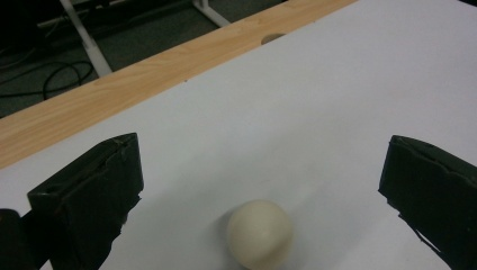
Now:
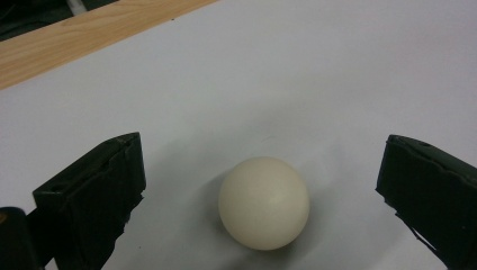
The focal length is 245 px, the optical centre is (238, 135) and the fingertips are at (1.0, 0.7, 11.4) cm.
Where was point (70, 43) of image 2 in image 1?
[101, 100]
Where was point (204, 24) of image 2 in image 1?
[212, 84]
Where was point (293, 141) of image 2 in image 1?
[285, 184]
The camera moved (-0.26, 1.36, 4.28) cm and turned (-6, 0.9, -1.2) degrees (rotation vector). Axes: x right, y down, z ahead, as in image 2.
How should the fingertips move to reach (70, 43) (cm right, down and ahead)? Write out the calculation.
In image 1: (101, 100)
Lens distortion: small
Corrected for the turn = (101, 100) rotated by (6, -0.9, 1.2) degrees = (94, 70)
Parallax in y = 70 - 43 = 27 px
Pixels from centre = 70 - 135 = -65 px
Depth = (focal length · move down - pixels from centre · move ahead) / parallax = (245 · 1.36 - (-65) · 4.28) / 27 = (333.2 - (-278.2)) / 27 = 611.4 / 27 = 22.6 cm
Right of the camera ≈ -15.7 cm
Down from the camera ≈ -8.6 cm
From the fingertips = (right, down, depth) - fingertips = (-15.7, -8.6, 22.6) - (1.0, 0.7, 11.4) = (-16.7, -9.3, 11.2) cm
Would closing now pinch that exact spot? no
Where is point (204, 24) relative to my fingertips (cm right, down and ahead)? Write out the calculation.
In image 1: (212, 84)
Lens distortion: small
Corrected for the turn = (212, 84) rotated by (6, -0.9, 1.2) degrees = (209, 56)
Parallax in y = 56 - 24 = 32 px
Pixels from centre = 56 - 135 = -79 px
Depth = (focal length · move down - pixels from centre · move ahead) / parallax = (245 · 1.36 - (-79) · 4.28) / 32 = (333.2 - (-338.12)) / 32 = 671.32 / 32 = 21.0 cm
Right of the camera = (x - centre x) · depth / focal length = (204 - 238) · 21.0 / 245 = -2.9 cm
Down from the camera = (y - centre y) · depth / focal length = (24 - 135) · 21.0 / 245 = -9.5 cm
From the fingertips = (right, down, depth) - fingertips = (-2.9, -9.5, 21.0) - (1.0, 0.7, 11.4) = (-3.9, -10.2, 9.6) cm
Would closing now pinch that exact spot? no
